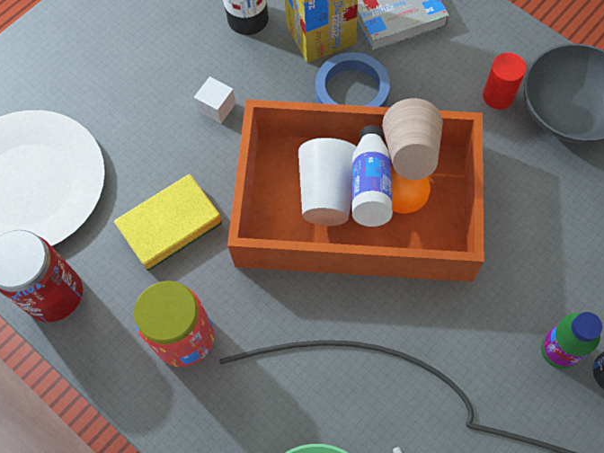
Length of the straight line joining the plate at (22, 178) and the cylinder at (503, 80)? 0.642 m
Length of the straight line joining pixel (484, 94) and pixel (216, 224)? 0.406 m
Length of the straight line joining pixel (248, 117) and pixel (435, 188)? 0.260 m
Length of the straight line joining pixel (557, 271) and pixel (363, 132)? 0.301 m
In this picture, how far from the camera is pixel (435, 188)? 1.009 m
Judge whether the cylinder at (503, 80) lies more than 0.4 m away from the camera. Yes
